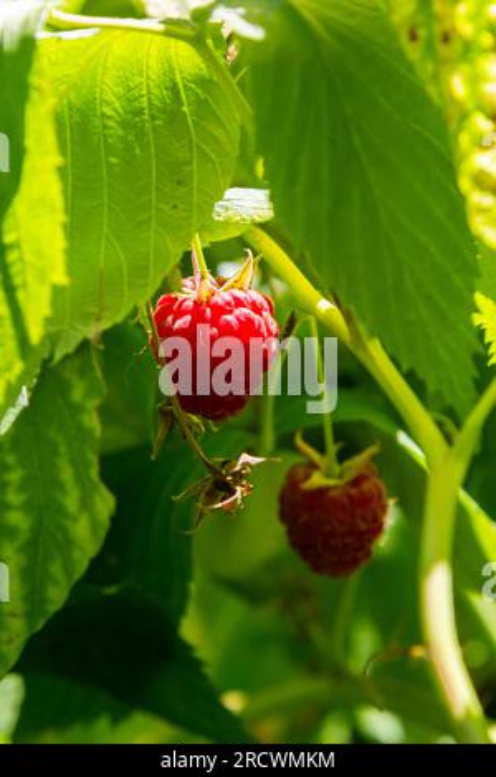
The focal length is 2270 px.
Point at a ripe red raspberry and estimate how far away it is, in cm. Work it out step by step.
Pixel: (220, 323)
Edges: (209, 281), (230, 415)
Apparent size = sqrt((230 - 209)^2 + (415 - 281)^2) = 136 px
Actual size ≈ 2.0 cm
Depth = focal length * actual size / apparent size = 2270 * 2.0 / 136 = 33.4 cm
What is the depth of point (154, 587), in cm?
39.1
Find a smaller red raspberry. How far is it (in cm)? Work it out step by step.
Pixel: (333, 518)
Edges: (283, 486), (372, 544)
Apparent size = sqrt((372 - 283)^2 + (544 - 486)^2) = 106 px
Actual size ≈ 1.8 cm
Depth = focal length * actual size / apparent size = 2270 * 1.8 / 106 = 38.5 cm
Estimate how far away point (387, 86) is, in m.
0.299
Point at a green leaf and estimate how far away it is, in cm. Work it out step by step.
Pixel: (134, 167)
Edges: (108, 326), (151, 35)
Apparent size = sqrt((151 - 108)^2 + (326 - 35)^2) = 294 px
Actual size ≈ 4.1 cm
Depth = focal length * actual size / apparent size = 2270 * 4.1 / 294 = 31.7 cm
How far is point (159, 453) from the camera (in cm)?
38.6
